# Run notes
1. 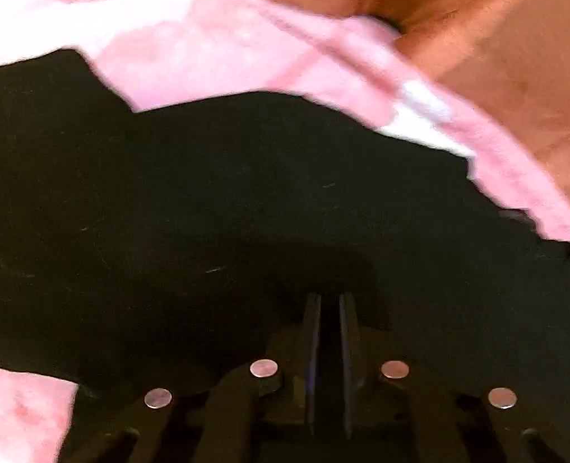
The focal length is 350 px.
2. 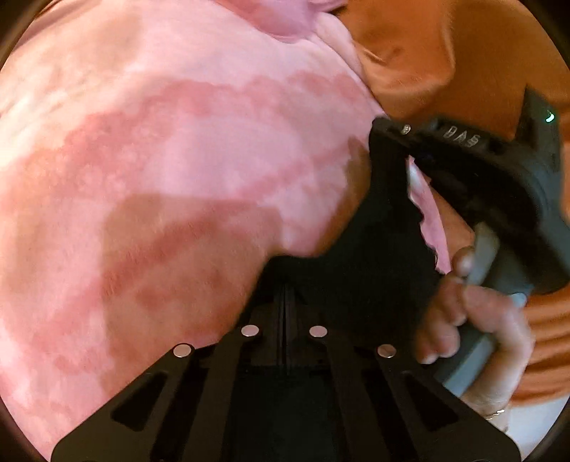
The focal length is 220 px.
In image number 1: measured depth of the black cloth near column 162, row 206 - 13.1 cm
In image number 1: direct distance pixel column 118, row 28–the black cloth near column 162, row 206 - 12.1 cm
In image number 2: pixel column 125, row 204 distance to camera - 7.7 cm
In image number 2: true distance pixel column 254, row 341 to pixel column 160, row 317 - 4.3 cm
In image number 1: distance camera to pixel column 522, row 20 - 13.8 cm
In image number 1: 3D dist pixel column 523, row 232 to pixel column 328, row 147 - 16.7 cm
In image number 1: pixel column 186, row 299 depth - 12.2 cm
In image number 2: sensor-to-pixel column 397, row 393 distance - 4.5 cm
